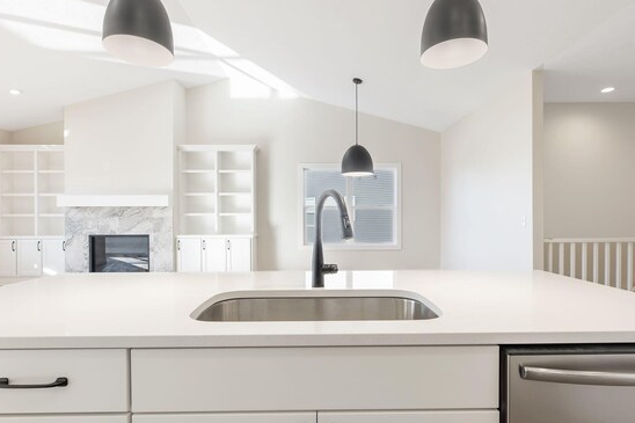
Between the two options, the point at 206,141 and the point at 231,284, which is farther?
the point at 206,141

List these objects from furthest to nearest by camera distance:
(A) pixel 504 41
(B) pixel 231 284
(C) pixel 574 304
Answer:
(A) pixel 504 41 > (B) pixel 231 284 > (C) pixel 574 304

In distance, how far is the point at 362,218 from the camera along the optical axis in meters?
6.00

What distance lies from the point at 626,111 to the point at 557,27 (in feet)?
8.55

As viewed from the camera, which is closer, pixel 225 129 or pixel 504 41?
pixel 504 41

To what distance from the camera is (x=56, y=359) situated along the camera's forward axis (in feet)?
2.78

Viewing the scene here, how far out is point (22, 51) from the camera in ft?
14.4

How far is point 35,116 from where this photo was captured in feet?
20.3

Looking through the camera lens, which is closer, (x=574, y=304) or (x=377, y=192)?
(x=574, y=304)

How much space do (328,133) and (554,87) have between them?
3.27 meters

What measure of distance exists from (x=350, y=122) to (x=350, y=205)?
1421mm

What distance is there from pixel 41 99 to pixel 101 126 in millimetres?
928

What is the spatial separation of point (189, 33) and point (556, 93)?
4446 millimetres

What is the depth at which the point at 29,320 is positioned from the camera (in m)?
0.97

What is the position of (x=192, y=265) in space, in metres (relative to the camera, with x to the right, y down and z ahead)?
(-1.95, 0.86, 5.48)

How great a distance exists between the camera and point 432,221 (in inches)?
232

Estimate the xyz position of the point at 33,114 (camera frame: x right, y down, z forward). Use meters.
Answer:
(-4.83, -1.65, 6.07)

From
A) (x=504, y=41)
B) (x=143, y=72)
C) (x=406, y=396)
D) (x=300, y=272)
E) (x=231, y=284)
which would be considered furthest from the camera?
(x=143, y=72)

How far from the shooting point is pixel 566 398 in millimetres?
822

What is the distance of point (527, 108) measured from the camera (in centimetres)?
319

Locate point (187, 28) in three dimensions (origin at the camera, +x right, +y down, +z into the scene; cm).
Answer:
(-163, -229, 448)

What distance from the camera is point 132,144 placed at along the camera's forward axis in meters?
5.62

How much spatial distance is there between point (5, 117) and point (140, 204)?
9.92 ft
